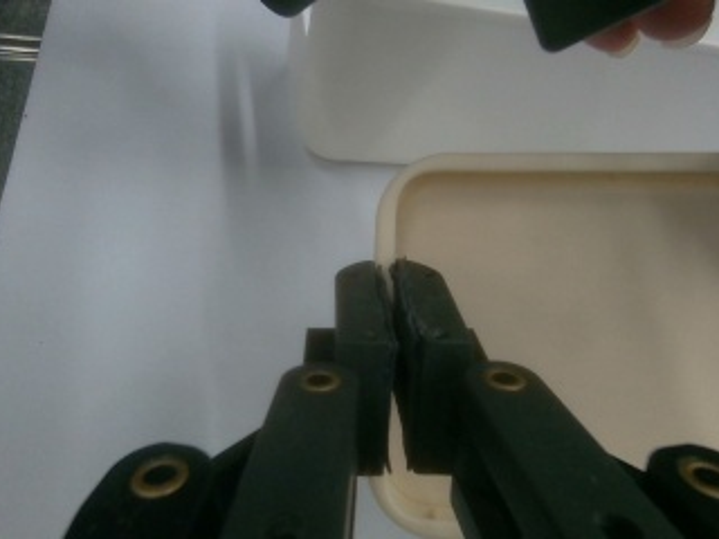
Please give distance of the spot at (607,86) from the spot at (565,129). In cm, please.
2.8 centimetres
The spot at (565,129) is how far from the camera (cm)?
25.1 centimetres
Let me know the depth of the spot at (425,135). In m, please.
0.237 metres
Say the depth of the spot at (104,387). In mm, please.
167 millimetres
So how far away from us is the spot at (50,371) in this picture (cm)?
16.5 centimetres
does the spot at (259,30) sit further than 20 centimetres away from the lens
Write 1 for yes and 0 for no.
1
